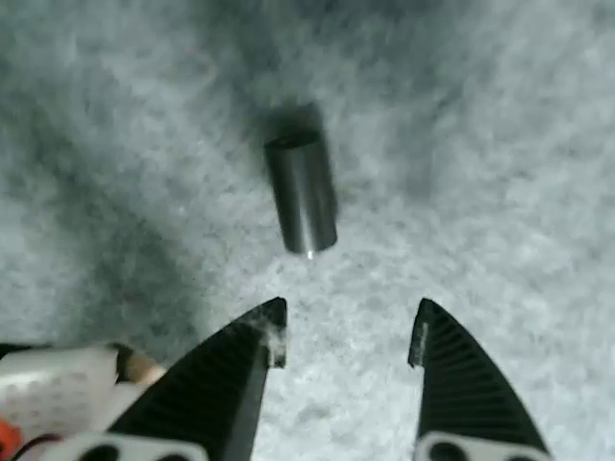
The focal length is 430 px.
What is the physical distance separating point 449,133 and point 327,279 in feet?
0.207

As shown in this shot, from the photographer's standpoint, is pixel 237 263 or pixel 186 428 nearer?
pixel 186 428

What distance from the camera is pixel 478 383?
0.093 metres

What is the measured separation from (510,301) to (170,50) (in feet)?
0.449

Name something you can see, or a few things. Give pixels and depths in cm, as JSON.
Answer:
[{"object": "dark metal sleeve", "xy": [300, 192], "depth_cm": 13.4}]

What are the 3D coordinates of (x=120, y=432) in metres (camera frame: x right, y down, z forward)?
(-0.036, 0.037, 0.079)

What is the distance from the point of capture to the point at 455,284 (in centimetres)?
15.1

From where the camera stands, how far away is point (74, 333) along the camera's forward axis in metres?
0.175

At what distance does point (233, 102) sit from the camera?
0.134 m

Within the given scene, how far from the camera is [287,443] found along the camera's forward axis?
7.49 inches

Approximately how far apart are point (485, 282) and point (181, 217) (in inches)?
4.25

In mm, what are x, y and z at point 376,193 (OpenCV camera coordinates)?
(18, -12, 141)

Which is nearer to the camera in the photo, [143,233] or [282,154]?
[282,154]

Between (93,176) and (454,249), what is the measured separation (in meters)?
0.125

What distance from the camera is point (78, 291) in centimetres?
16.7

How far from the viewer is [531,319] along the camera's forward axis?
15.4 centimetres

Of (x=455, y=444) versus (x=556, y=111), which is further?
(x=556, y=111)

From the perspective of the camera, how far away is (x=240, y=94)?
133mm
